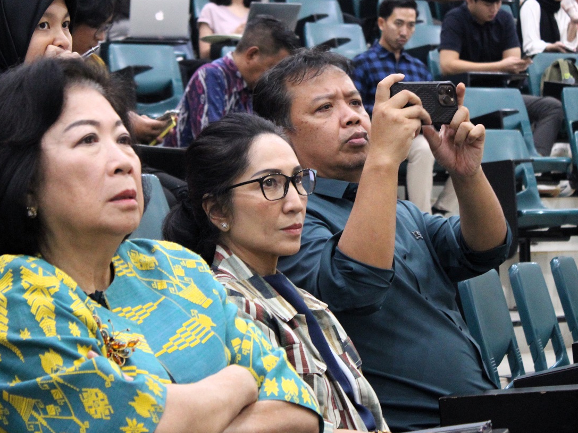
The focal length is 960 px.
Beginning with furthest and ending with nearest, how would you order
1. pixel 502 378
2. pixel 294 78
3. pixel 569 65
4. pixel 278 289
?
pixel 569 65
pixel 502 378
pixel 294 78
pixel 278 289

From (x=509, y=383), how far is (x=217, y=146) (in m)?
1.24

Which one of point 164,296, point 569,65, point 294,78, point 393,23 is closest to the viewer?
point 164,296

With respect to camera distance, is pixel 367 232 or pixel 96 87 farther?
pixel 367 232

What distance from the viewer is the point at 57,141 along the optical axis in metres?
1.21

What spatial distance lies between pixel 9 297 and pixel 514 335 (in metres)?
1.65

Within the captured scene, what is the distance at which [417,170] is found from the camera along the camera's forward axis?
420cm

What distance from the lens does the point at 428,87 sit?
1.70 meters

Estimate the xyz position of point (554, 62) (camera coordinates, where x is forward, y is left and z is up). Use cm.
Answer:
(558, -155, 90)

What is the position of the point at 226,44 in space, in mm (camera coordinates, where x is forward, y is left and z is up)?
(5371, 350, 969)

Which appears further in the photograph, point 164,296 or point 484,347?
point 484,347

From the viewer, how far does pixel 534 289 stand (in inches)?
102

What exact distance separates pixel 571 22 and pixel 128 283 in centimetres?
585

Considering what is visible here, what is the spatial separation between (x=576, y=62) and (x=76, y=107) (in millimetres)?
4998

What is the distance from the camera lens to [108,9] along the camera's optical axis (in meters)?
2.44

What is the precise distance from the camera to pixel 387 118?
5.39ft

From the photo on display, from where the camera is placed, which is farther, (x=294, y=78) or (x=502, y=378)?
(x=502, y=378)

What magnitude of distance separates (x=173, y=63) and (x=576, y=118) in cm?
216

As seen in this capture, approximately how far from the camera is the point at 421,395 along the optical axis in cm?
180

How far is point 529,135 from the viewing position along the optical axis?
4.91m

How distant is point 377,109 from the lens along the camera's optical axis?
166cm

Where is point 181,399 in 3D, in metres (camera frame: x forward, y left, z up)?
(1.11, 0.12, -0.21)

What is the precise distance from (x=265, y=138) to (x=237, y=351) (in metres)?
0.49
